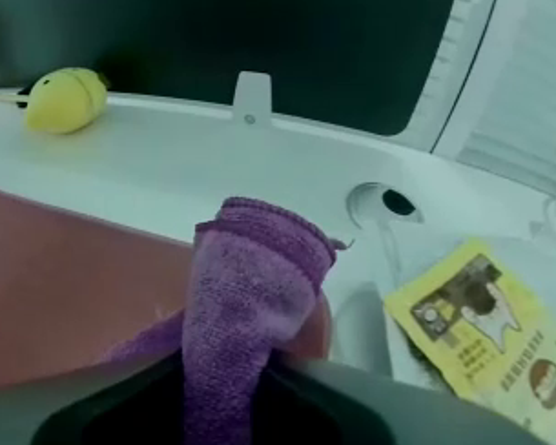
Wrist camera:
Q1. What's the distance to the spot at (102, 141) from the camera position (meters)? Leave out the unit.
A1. 0.240

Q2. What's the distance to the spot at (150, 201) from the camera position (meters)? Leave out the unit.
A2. 0.195

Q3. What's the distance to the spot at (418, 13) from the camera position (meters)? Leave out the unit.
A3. 0.193

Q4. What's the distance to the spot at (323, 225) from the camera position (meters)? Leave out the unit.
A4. 0.205

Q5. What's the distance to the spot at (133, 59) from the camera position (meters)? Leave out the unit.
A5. 0.252

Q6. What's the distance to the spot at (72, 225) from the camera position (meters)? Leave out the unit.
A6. 0.166

